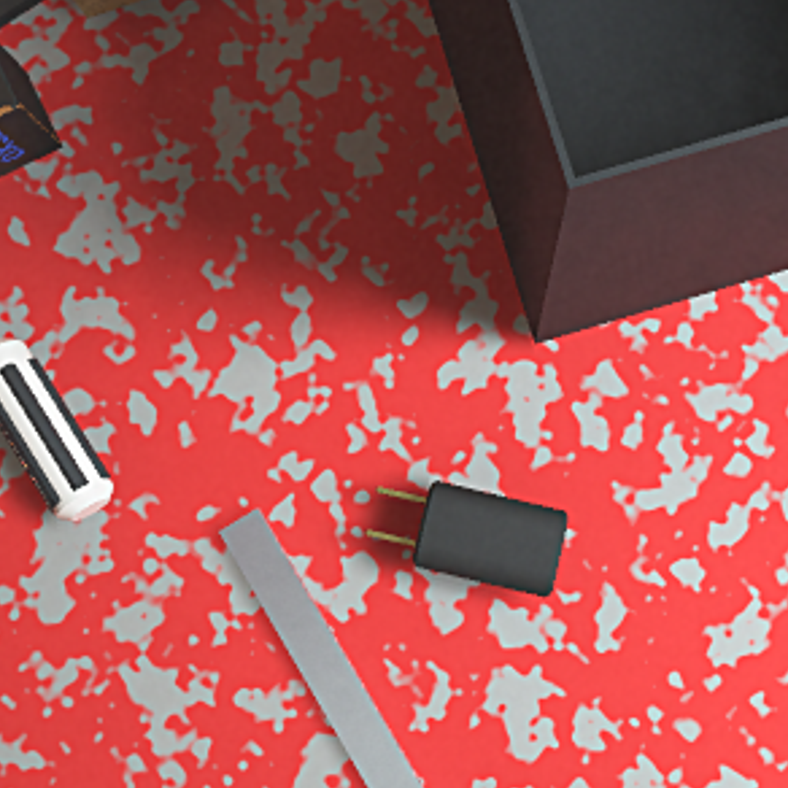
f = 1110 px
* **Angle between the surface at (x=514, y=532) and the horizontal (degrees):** 1 degree
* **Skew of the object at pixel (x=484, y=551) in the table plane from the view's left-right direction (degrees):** 14 degrees
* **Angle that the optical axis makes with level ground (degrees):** 81 degrees
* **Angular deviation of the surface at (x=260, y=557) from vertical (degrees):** 90 degrees
